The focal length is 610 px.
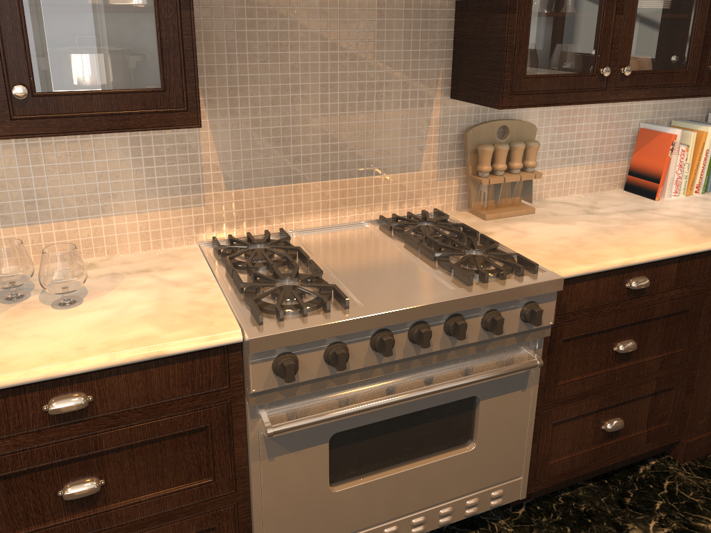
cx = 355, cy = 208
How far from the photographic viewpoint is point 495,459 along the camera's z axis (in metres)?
1.91

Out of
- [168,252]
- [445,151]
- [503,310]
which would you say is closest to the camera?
[503,310]

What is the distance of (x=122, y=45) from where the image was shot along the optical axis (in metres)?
1.47

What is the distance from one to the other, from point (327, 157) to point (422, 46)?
1.66ft

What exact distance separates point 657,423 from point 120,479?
1.85 m

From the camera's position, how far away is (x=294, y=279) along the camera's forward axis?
1657 millimetres

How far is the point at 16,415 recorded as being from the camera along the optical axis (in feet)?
4.28

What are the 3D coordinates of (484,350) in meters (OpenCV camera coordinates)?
(0.37, 0.40, 1.73)

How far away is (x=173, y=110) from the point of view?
155 centimetres

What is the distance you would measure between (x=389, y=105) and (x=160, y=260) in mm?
914

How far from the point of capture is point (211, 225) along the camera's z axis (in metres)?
1.98

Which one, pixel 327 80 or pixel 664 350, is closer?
pixel 327 80

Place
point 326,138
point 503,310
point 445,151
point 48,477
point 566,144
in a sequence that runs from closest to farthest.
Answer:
point 48,477 < point 503,310 < point 326,138 < point 445,151 < point 566,144

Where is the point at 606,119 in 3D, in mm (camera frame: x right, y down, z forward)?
(1034, -366, 2526)

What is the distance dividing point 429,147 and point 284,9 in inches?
28.0

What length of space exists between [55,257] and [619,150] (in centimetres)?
219

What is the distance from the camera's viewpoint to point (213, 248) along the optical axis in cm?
195

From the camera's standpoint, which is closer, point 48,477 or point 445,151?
point 48,477

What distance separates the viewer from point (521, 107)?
197cm

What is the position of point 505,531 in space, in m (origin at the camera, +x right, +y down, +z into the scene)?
(0.50, 1.06, 2.02)

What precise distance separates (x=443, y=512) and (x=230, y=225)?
1116 mm

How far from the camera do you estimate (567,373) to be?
1.98 m
